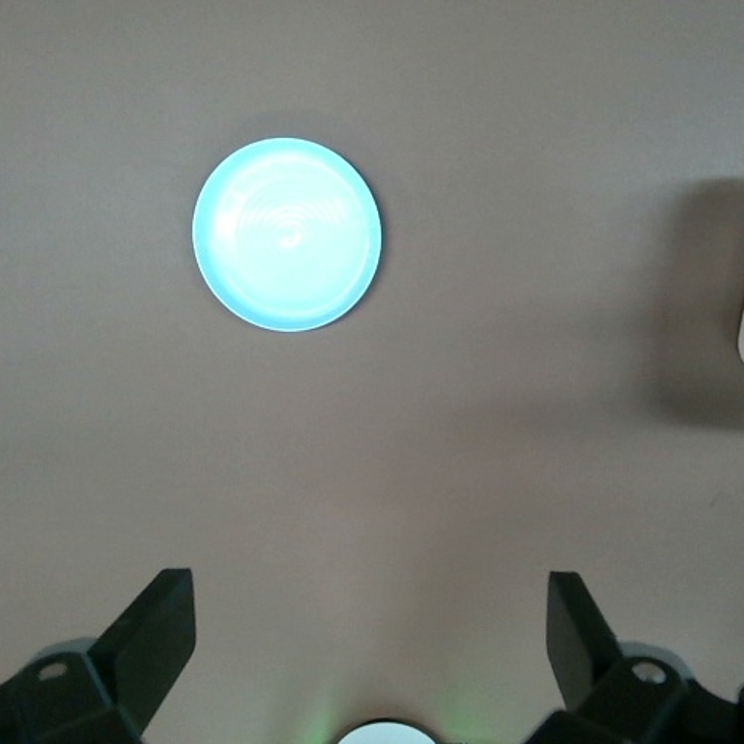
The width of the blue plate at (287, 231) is 18.4 cm.
